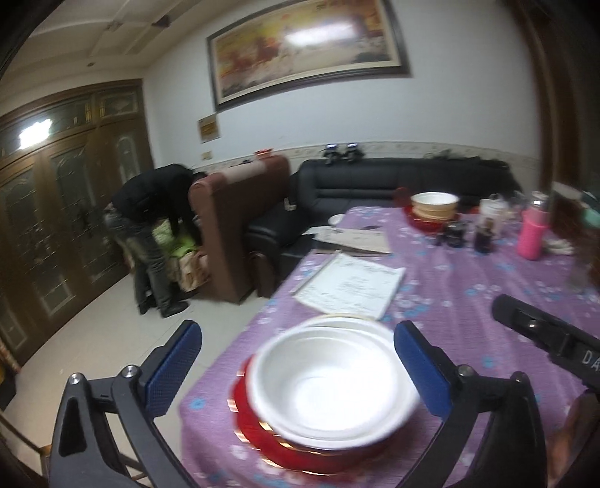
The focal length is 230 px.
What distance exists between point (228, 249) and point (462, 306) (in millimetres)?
1331

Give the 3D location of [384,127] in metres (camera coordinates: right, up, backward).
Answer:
(0.684, 0.992, -1.516)

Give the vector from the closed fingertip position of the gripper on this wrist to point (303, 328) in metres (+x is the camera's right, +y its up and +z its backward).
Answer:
(0.007, -0.038, -0.089)

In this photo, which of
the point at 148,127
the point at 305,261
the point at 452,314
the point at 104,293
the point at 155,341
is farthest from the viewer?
the point at 148,127

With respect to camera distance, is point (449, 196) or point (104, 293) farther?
point (104, 293)

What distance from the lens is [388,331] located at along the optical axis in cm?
20.7

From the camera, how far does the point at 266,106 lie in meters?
1.781

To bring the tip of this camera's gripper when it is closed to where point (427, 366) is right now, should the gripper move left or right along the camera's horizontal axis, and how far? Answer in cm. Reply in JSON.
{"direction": "right", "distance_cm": 4.8}

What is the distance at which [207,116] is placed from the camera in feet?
6.724

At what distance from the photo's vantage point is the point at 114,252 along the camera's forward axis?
222.2 cm

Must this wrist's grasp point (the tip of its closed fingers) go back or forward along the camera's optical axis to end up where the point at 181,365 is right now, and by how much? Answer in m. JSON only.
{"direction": "back", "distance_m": 0.051}

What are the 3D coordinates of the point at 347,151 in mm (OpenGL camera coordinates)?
(385, 786, -1626)

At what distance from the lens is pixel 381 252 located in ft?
1.791

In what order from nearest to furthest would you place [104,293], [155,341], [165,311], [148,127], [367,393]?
[367,393] → [155,341] → [165,311] → [104,293] → [148,127]

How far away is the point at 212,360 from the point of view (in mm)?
1180

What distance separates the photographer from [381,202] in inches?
58.57

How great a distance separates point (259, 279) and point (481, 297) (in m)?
1.420

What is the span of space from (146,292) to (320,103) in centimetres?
213.5

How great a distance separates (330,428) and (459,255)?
1.730 feet

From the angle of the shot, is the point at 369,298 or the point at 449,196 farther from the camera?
the point at 449,196

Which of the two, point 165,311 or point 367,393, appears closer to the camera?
point 367,393

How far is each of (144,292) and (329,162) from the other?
1815 mm

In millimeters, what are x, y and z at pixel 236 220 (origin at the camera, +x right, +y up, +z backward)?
(-388, 214, -1444)

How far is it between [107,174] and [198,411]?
9.960 ft

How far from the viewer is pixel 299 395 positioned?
17.9cm

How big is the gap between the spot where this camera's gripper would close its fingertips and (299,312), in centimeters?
27.5

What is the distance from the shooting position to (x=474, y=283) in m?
0.377
